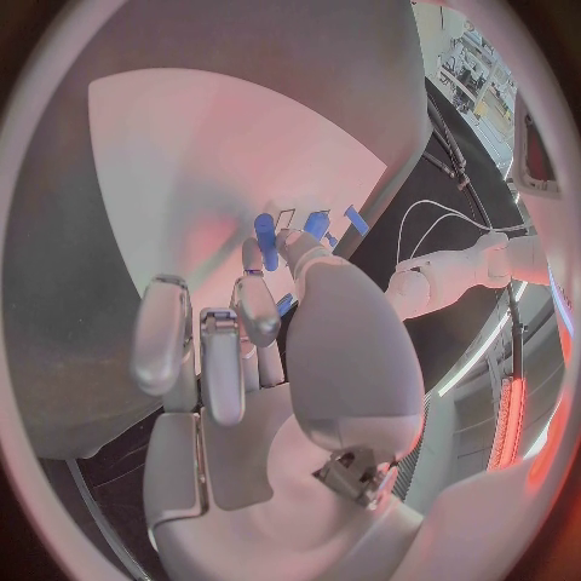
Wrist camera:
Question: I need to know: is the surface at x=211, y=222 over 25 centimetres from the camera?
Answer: No.

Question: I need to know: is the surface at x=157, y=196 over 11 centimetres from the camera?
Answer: No.

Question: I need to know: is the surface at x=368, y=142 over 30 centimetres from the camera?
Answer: No.

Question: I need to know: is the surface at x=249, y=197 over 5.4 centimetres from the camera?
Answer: Yes.

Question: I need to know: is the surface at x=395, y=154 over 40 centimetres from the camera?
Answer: No.

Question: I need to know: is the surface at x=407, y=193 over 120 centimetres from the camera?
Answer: No.

